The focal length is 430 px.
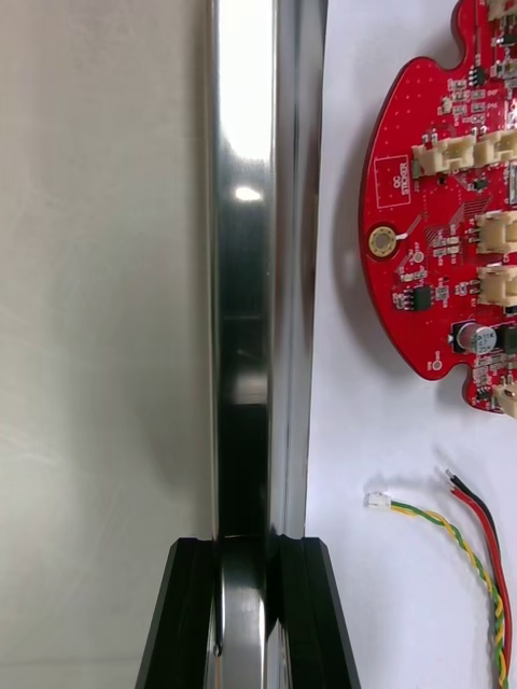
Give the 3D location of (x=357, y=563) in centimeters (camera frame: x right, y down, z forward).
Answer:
(3.3, 6.6, 12.8)

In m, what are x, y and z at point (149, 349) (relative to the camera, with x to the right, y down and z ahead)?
(-0.025, 0.001, 0.107)

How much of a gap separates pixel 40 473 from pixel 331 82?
0.402ft

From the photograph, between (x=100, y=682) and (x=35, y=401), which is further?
(x=100, y=682)

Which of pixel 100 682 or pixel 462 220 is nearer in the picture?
pixel 462 220

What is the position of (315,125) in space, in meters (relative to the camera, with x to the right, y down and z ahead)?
(0.015, -0.050, 0.097)

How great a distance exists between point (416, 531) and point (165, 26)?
0.478 ft

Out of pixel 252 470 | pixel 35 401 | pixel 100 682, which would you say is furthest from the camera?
pixel 100 682

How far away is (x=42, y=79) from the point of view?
9.1 centimetres

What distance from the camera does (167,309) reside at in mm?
105

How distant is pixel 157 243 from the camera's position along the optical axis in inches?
3.97

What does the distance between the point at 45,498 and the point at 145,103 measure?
10.4 cm

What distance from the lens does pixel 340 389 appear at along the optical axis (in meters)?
0.113

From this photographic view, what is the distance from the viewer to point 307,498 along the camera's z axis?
12.0cm

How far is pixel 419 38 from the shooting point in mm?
93

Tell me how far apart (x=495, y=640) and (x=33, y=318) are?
17.3 cm

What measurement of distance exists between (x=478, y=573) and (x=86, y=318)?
13.9cm

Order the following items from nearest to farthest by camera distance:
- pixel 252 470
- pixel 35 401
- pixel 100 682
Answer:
pixel 252 470 → pixel 35 401 → pixel 100 682

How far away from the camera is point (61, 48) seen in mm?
90

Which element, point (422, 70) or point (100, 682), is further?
point (100, 682)

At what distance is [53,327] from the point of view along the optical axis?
105 millimetres

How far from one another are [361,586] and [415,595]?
1.8cm

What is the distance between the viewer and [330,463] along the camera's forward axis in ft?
0.388
